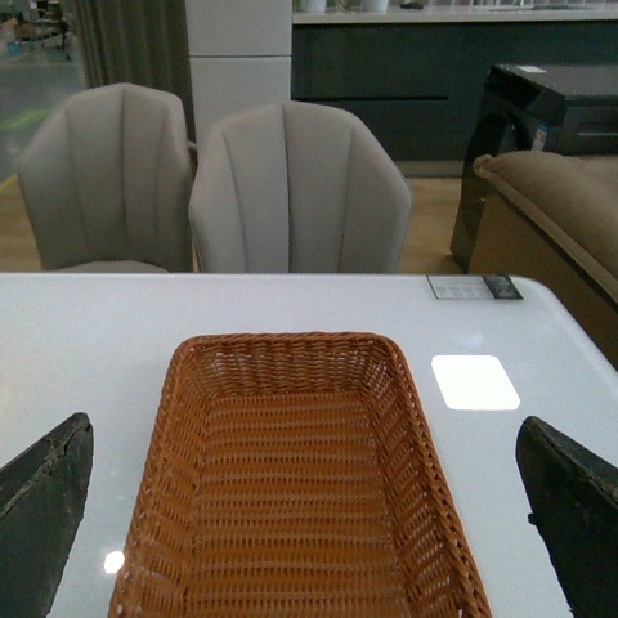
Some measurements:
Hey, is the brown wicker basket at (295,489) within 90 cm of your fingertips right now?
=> Yes.
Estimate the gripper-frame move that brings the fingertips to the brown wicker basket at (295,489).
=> Right 2.1 cm; down 30.4 cm; forward 25.0 cm.
